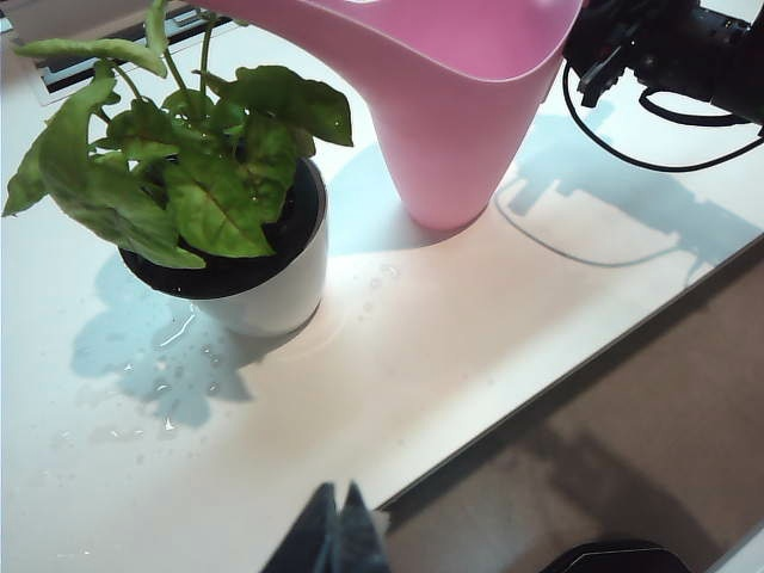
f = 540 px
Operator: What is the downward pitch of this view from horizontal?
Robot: About 60°.
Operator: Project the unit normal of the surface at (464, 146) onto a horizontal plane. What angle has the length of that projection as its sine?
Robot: About 79°.
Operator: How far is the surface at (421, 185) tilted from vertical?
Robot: About 14°.
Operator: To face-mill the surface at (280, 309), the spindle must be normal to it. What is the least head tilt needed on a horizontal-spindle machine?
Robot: About 11°.
